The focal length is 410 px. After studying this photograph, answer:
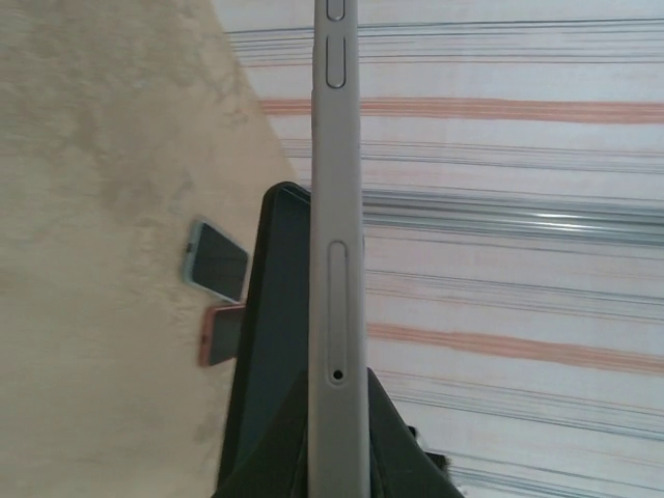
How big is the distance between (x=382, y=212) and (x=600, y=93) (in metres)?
0.431

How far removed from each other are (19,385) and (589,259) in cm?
86.3

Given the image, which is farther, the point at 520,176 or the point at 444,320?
the point at 444,320

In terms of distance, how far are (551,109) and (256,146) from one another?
41.0cm

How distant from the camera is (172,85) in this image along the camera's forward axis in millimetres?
393

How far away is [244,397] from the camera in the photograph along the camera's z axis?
0.169 meters

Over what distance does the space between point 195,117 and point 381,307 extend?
1.668 feet

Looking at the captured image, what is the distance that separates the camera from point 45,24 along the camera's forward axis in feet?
0.843

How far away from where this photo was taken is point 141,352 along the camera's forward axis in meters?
0.380

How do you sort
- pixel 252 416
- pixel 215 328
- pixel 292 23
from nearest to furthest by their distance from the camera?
pixel 252 416
pixel 292 23
pixel 215 328

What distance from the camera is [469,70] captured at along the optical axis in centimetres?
48.7

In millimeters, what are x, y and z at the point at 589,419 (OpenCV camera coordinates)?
(446, 295, 681)

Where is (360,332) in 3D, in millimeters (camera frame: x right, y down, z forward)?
(5, 14, 67)

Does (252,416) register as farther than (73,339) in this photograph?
No

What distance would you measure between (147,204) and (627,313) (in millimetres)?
806

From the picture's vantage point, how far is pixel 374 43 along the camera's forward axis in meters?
0.470

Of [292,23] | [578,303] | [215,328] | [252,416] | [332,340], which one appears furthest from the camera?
[578,303]

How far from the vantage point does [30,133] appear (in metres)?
0.254

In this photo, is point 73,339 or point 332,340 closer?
point 332,340

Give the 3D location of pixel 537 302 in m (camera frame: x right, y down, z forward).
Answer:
(0.394, 0.105, 0.754)

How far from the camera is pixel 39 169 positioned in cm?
26.1

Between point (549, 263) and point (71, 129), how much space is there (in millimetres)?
789

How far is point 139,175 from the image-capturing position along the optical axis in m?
0.357
